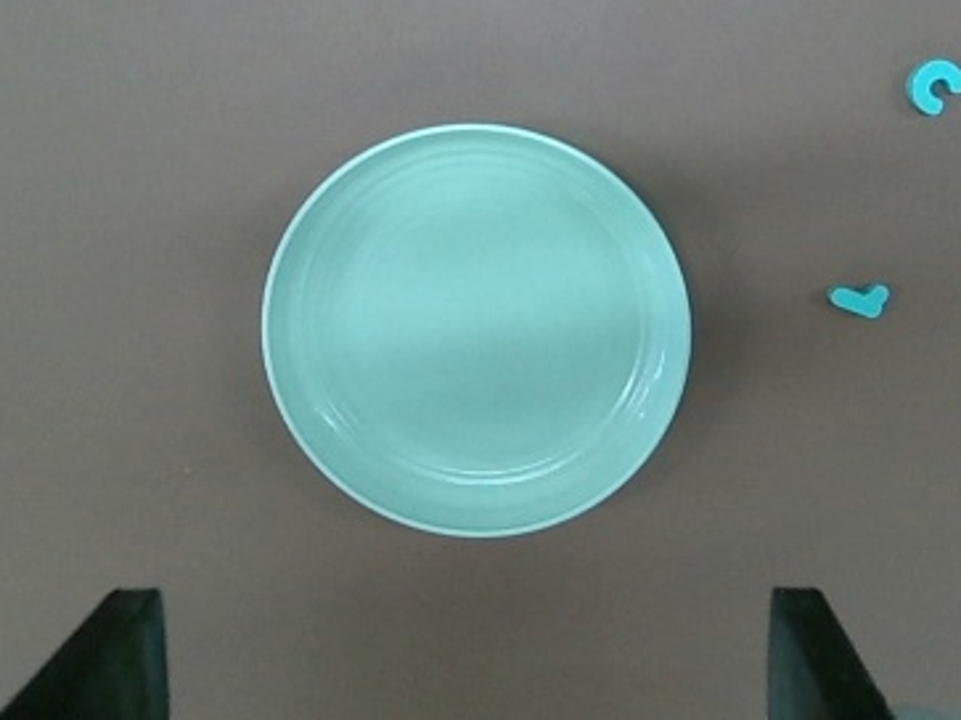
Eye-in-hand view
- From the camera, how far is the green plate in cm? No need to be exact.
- ~49 centimetres.
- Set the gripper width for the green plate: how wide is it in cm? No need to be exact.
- ~20 centimetres.
